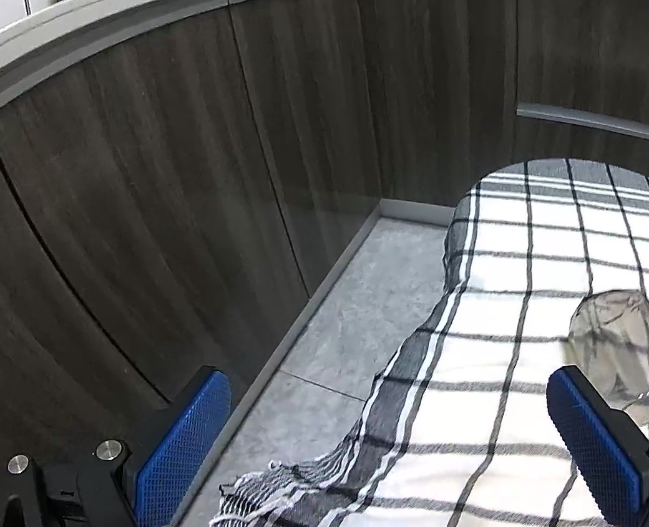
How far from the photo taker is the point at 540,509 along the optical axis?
0.559ft

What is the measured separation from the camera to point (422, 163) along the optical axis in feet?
3.36

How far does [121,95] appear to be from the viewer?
396 mm

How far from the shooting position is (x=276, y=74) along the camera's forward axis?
63.4cm

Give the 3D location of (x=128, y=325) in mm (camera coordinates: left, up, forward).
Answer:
(275, -84, 478)

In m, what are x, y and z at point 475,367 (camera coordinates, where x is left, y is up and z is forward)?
(-0.110, -0.079, 0.262)

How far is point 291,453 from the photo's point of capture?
73.0cm

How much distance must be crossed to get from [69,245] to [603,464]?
493 mm

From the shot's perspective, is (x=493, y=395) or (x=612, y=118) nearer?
(x=493, y=395)

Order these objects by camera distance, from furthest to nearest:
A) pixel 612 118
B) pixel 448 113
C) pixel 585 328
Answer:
pixel 448 113, pixel 612 118, pixel 585 328

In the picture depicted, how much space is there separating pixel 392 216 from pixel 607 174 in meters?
0.81

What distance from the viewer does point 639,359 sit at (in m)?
0.19

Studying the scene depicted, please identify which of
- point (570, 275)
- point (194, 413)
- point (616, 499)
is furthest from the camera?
point (570, 275)

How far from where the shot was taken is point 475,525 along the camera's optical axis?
17.6 centimetres

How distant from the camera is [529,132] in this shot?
80.0 centimetres

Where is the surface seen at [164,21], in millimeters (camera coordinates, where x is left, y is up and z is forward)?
(230, 318, 408)

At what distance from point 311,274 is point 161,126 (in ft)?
1.72

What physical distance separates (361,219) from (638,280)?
2.747 ft

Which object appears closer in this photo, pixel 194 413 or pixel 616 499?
pixel 616 499

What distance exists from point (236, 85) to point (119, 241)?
0.30 metres

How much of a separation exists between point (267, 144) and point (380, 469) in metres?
0.58

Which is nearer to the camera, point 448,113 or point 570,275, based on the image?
point 570,275

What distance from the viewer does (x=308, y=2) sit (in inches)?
25.34
